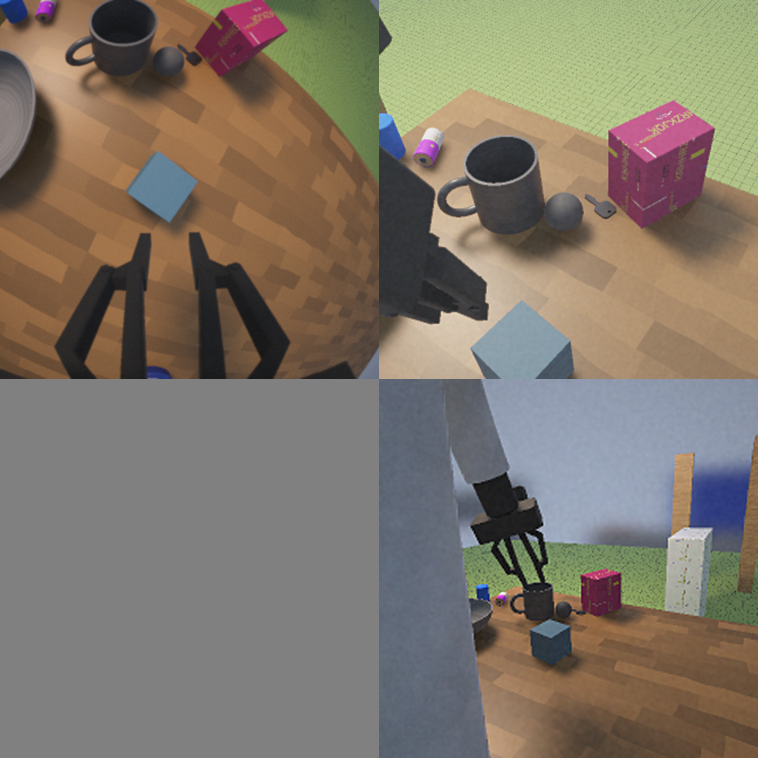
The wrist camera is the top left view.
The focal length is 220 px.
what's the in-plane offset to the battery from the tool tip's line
Left: 181 mm, up: 251 mm.

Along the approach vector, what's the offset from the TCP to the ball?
Roughly 169 mm.

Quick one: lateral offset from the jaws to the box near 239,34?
Right: 85 mm.

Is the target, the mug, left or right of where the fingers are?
Left.

